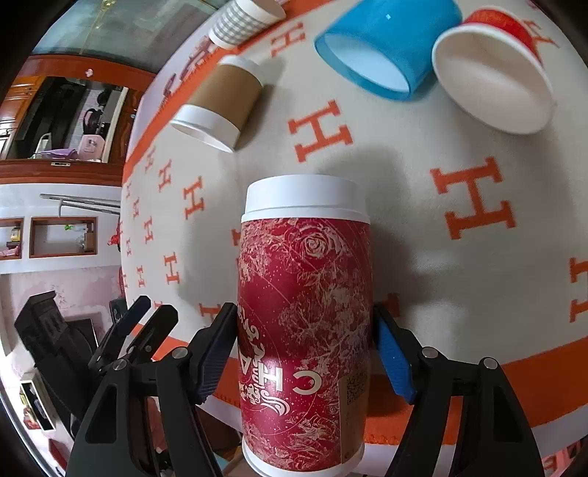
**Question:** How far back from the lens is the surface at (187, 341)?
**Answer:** Estimated at 27.8 cm.

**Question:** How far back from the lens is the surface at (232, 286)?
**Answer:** Estimated at 21.3 cm.

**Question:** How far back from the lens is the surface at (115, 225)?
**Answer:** Estimated at 122.3 cm.

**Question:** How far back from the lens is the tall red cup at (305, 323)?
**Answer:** Estimated at 8.4 cm.

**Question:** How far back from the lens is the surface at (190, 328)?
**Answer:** Estimated at 26.8 cm.

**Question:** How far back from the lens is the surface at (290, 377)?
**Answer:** Estimated at 8.3 cm.

